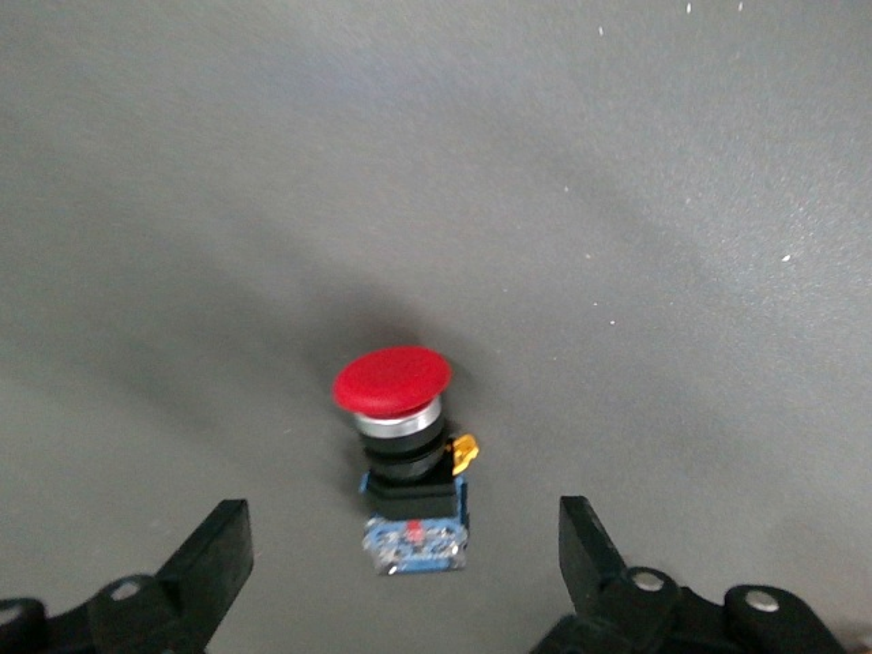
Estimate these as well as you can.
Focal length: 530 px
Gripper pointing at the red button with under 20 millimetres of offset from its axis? No
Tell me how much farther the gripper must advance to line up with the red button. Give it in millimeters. 8 millimetres
